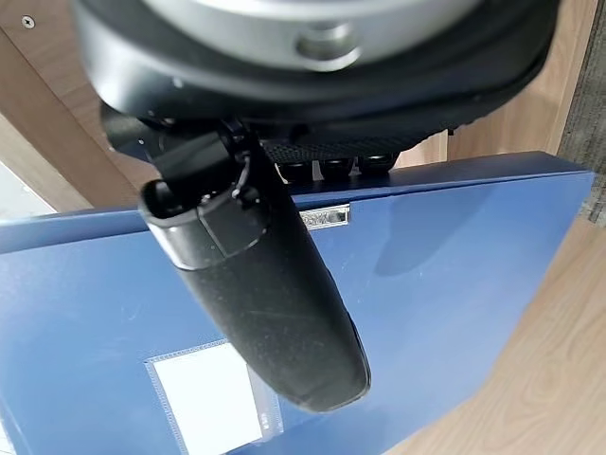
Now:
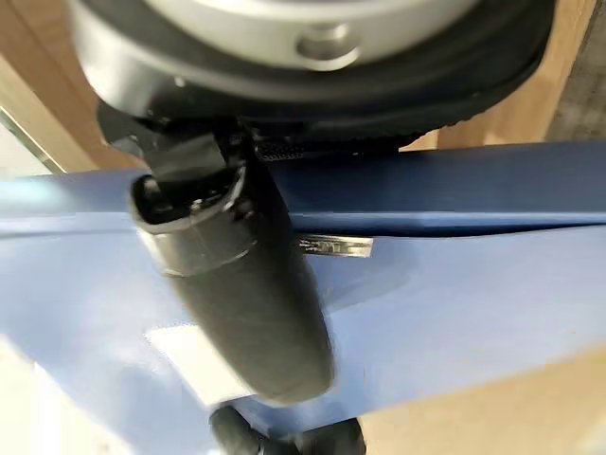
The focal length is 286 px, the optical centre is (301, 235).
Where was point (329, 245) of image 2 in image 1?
moved
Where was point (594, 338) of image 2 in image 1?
out of view
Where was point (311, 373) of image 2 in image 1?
on the gripper
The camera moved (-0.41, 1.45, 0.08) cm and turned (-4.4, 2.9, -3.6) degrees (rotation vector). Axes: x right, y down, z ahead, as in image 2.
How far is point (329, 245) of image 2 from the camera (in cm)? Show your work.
In image 1: it moved, so can't triangulate
Depth by eye: about 9.7 cm
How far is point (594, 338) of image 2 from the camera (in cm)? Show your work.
In image 1: out of view, so can't triangulate
Depth by eye: about 13.7 cm
